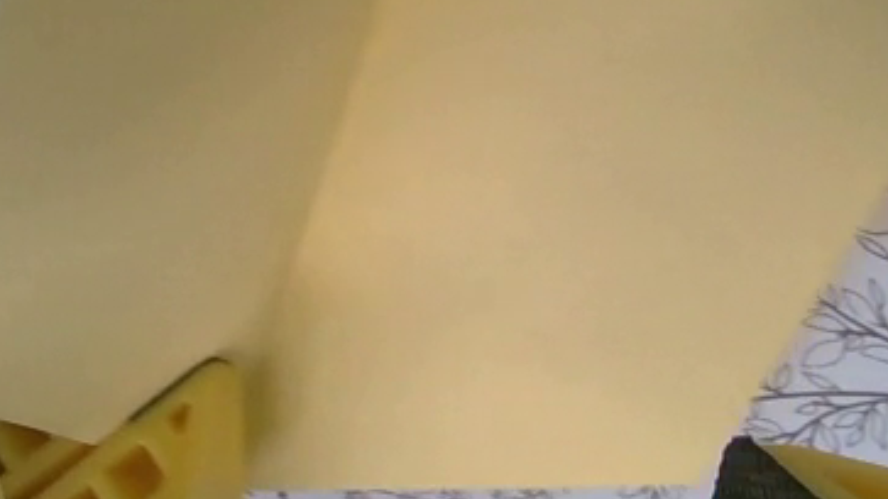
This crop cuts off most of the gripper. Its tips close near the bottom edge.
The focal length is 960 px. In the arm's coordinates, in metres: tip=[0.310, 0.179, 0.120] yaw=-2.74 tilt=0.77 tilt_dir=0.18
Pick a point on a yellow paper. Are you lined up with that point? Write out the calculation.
Yellow paper: at (659, 118)
Spot straight below the gripper: (759, 216)
Offset right in the image ~ -0.016 m
Offset up in the image ~ 0.016 m
Image right, in the arm's axes = (cos(yaw), sin(yaw)) = (cos(-2.74), sin(-2.74)) = (-0.920, -0.391)
Image up, in the arm's axes = (-sin(yaw), cos(yaw)) = (0.391, -0.920)
Move = offset right * image right + offset up * image up = -0.016 * (-0.920, -0.391) + 0.016 * (0.391, -0.920) = (0.021, -0.008) m
Target = tip + move = (0.310, 0.179) + (0.021, -0.008) = (0.331, 0.171) m
Distance to move = sqrt(0.021**2 + (-0.008)**2) = 0.022 m
Lined up (within 0.02 m)? 0.022 >= 0.02, so no
